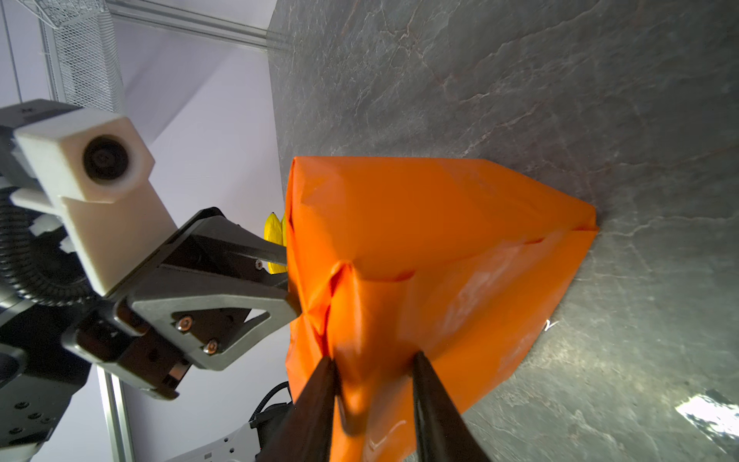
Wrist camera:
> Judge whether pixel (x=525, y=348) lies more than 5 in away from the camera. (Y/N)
Y
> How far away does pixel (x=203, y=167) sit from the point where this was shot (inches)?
24.4 in
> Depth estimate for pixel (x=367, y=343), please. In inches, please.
2.7 in
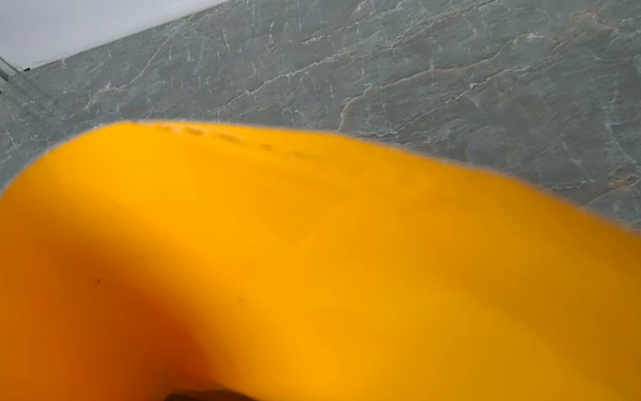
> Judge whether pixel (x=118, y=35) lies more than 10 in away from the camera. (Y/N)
Y
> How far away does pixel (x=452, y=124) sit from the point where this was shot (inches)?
11.4 in
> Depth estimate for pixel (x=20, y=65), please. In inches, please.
25.3 in
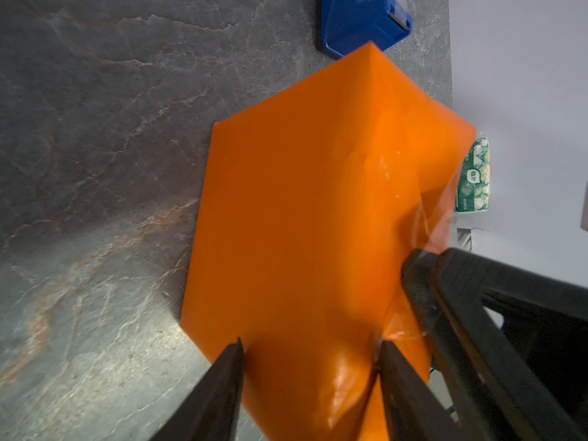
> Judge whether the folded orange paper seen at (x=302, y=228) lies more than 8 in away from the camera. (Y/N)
N
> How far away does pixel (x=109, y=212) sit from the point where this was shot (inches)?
5.6 in
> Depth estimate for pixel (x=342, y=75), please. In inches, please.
3.4 in
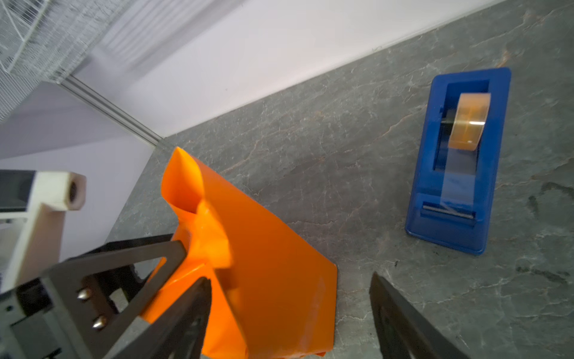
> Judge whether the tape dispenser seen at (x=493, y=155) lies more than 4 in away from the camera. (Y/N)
Y
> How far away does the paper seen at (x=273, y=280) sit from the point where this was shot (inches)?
5.0 in
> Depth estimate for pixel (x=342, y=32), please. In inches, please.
15.3 in
